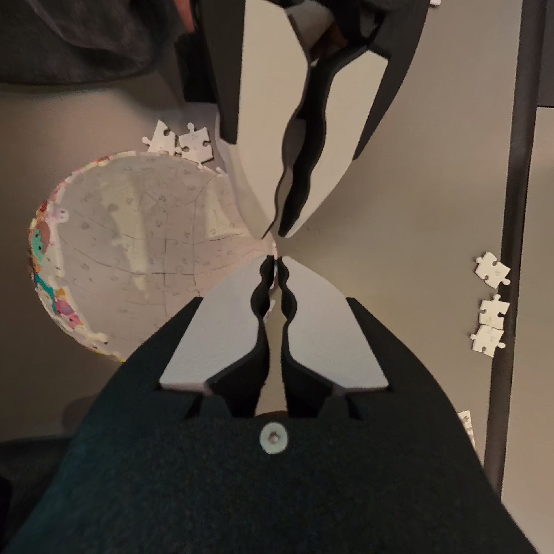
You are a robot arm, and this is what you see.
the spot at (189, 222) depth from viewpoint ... 177 mm
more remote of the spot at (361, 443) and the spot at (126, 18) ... the spot at (126, 18)
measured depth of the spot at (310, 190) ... 122 mm
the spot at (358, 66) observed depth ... 96 mm
